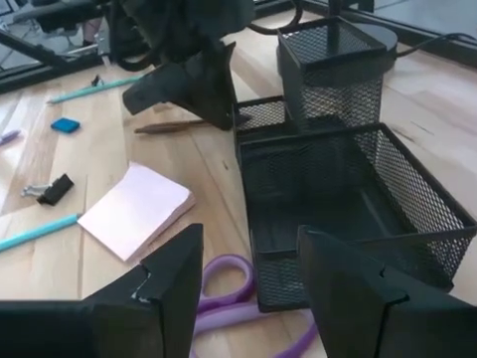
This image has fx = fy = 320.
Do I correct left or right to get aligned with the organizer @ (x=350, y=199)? For the organizer @ (x=350, y=199), it's right.
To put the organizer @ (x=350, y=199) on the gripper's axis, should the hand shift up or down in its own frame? The gripper should go down.
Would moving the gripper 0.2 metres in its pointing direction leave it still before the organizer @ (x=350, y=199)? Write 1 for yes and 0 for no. 0
